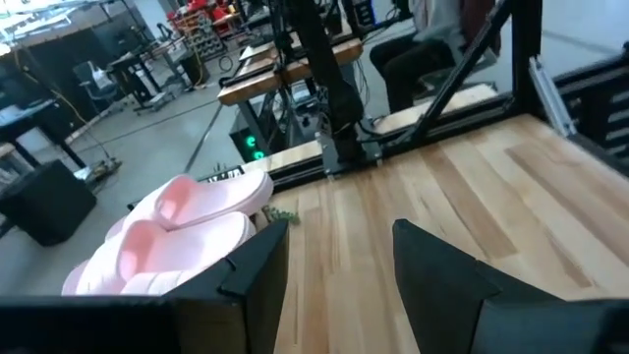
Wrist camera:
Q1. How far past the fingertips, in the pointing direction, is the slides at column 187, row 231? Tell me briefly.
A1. Estimated 0.246 m.

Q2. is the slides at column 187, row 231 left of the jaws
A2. yep

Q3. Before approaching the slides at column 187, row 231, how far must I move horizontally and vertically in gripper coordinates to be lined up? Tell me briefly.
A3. It's 0.169 m to the left and 0.136 m down.

